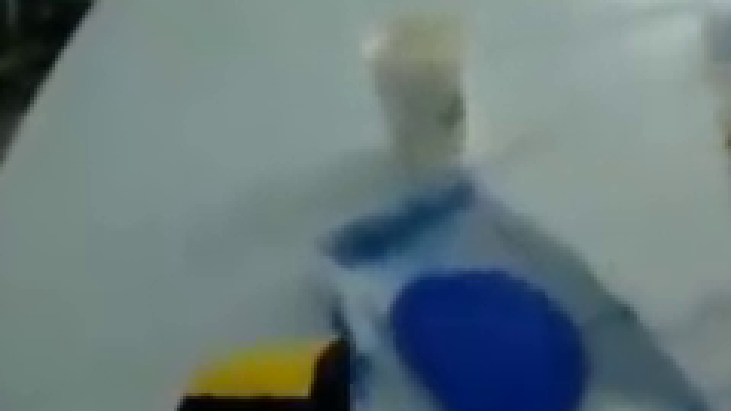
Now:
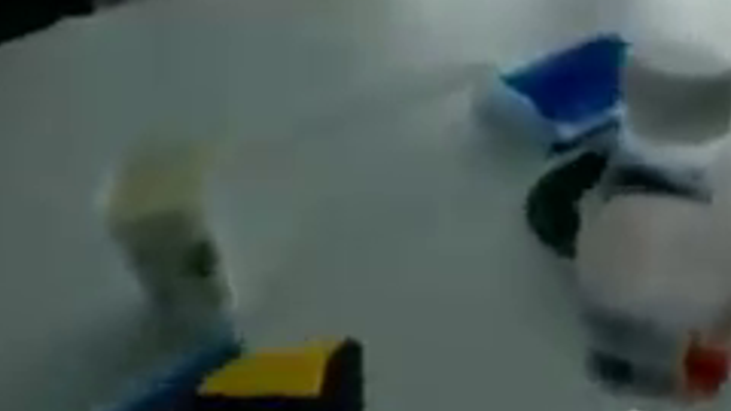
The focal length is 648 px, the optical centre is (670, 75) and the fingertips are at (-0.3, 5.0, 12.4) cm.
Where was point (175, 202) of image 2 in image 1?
[438, 56]
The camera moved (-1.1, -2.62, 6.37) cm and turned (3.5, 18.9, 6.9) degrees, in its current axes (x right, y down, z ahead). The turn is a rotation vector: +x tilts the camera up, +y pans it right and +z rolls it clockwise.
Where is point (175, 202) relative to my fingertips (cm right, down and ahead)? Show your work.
In image 1: (438, 56)
Lens distortion: too large to triangulate
Estimated depth ≈ 22.8 cm
Right of the camera ≈ -22.7 cm
Down from the camera ≈ 5.8 cm
Offset = (right, down, depth) - fingertips = (-22.7, 5.8, 22.8) - (-0.3, 5.0, 12.4) = (-22.4, 0.8, 10.4) cm
Between the fingers? no
